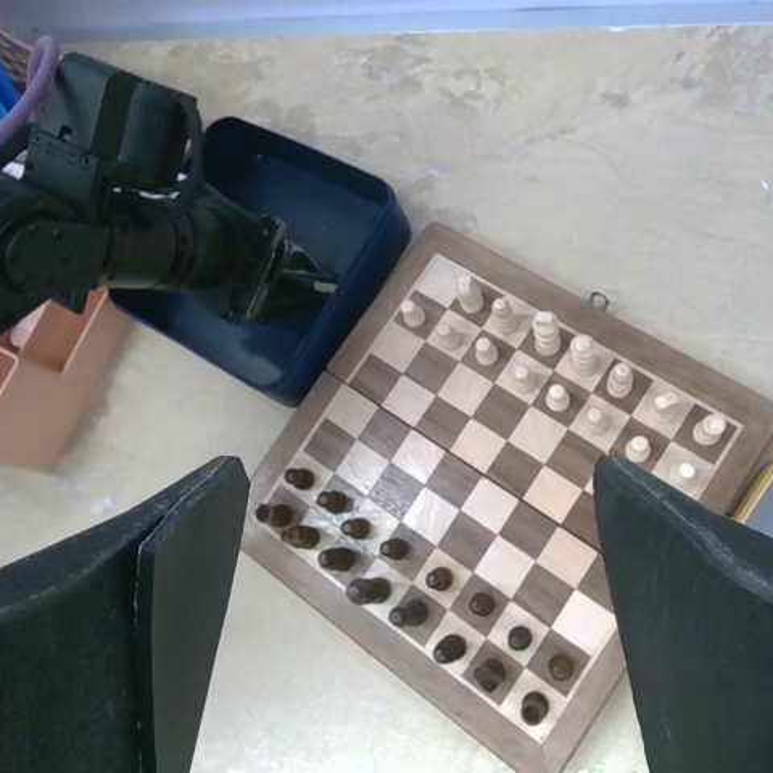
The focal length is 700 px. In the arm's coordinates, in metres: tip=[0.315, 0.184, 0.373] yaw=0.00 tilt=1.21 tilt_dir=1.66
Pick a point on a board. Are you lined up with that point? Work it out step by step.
Board: pixel (456, 462)
Where the gripper would land if lowered vertically: (543, 566)
Error right in the picture ≈ -0.057 m
Error up in the picture ≈ 0.072 m
Picture right, in the arm's axes = (cos(yaw), sin(yaw)) = (cos(0.00), sin(0.00)) = (1.000, 0.000)
Picture up, in the arm's axes = (-sin(yaw), cos(yaw)) = (0.000, 1.000)
Move = error right * picture right + error up * picture up = -0.057 * (1.000, 0.000) + 0.072 * (0.000, 1.000) = (-0.057, 0.072) m
Goal = tip + move = (0.315, 0.184) + (-0.057, 0.072) = (0.258, 0.256) m
Length of the move = sqrt((-0.057)^2 + 0.072^2) = 0.092 m
Lined up (within 0.02 m)? 0.092 >= 0.02, so no
